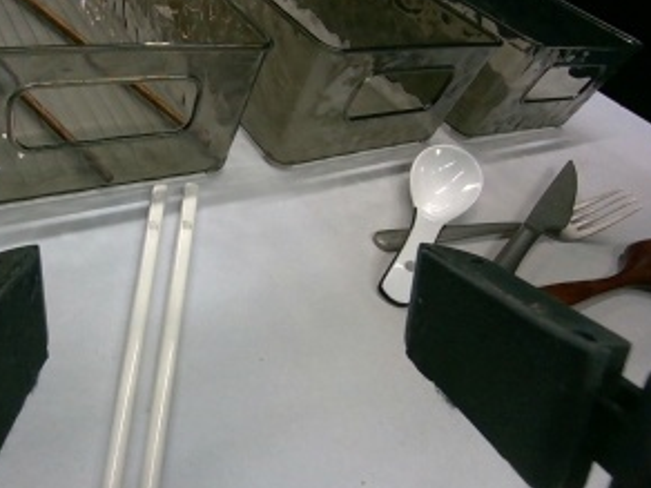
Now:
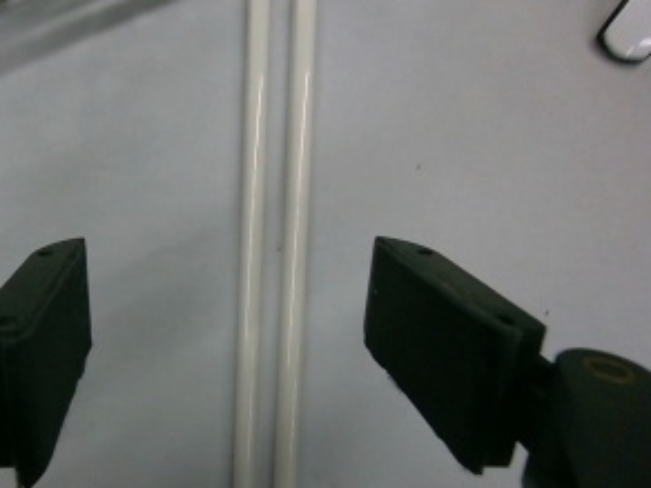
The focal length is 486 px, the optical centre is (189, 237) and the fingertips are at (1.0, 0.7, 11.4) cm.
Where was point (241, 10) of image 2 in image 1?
[139, 240]
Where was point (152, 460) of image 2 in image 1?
out of view
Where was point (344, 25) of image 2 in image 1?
[210, 259]
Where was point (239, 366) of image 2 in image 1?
out of view
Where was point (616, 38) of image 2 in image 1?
[390, 290]
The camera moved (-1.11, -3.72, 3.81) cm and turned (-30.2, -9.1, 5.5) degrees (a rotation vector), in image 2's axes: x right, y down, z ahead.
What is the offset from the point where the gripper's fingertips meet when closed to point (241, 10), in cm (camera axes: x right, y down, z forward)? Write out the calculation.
Same point in image 1: (139, 240)
Lens distortion: small
With the camera's turn undone = (139, 240) rotated by (30.2, 9.1, -5.5) degrees = (203, -40)
Disparity in y = -40 - 10 = -50 px
Pixels from centre = -40 - 237 = -277 px
Depth = (focal length × move down - pixels from centre × move ahead) / disparity = (486 × (-3.72) - (-277) × 3.81) / (-50) = (-1807.92 - (-1055.37)) / (-50) = -752.55 / (-50) = 15.1 cm
Right of the camera = (x - centre x) × depth / focal length = (241 - 189) × 15.1 / 486 = 1.6 cm
Down from the camera = (y - centre y) × depth / focal length = (10 - 237) × 15.1 / 486 = -7.1 cm
From the fingertips = (right, down, depth) - fingertips = (1.6, -7.1, 15.1) - (1.0, 0.7, 11.4) = (0.6, -7.8, 3.7) cm
Between the fingers? no
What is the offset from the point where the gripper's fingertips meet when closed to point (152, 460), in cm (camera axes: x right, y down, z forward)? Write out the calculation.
Same point in image 1: out of view, so can't triangulate
Estimated depth ≈ 12.7 cm
Right of the camera = (x - centre x) × depth / focal length = (152 - 189) × 12.7 / 486 = -1.0 cm
Down from the camera = (y - centre y) × depth / focal length = (460 - 237) × 12.7 / 486 = 5.8 cm
From the fingertips = (right, down, depth) - fingertips = (-1.0, 5.8, 12.7) - (1.0, 0.7, 11.4) = (-2.0, 5.1, 1.3) cm
Between the fingers? no
